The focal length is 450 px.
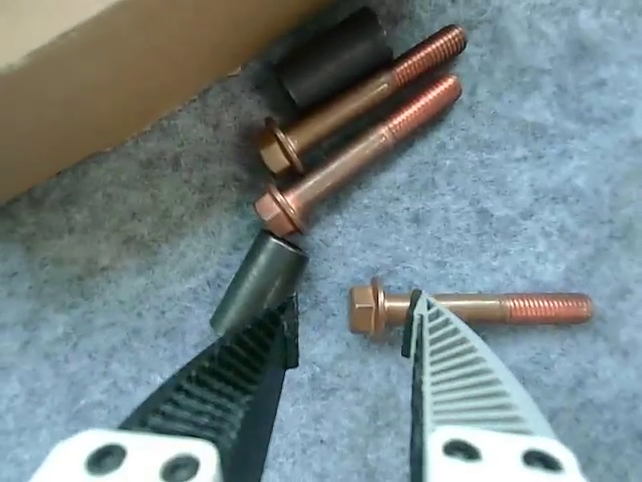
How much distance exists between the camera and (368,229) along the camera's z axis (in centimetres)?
14.6

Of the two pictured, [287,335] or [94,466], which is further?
[287,335]

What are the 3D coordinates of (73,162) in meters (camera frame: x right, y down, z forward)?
(-0.079, -0.025, 0.145)

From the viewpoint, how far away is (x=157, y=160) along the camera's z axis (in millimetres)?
150

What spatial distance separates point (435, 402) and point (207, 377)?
0.155 feet

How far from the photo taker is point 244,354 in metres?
0.106

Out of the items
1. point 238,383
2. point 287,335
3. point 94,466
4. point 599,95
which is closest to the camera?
point 94,466

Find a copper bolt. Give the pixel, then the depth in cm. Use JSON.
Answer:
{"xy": [482, 307], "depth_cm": 13.8}

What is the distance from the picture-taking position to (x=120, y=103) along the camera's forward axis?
0.126m

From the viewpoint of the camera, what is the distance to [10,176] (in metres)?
0.131

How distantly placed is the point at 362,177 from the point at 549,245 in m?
0.063

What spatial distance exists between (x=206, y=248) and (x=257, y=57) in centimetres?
6.5

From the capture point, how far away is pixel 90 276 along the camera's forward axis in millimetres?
151

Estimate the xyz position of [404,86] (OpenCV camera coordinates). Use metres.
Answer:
(0.026, -0.048, 0.141)

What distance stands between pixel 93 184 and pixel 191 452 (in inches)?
4.27

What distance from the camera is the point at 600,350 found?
0.144m

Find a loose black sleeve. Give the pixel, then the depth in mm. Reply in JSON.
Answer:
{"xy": [263, 283], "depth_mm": 134}

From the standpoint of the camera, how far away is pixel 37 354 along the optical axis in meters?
0.152

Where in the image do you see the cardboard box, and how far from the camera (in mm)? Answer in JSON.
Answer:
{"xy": [101, 80], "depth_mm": 111}

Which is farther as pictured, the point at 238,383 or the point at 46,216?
the point at 46,216
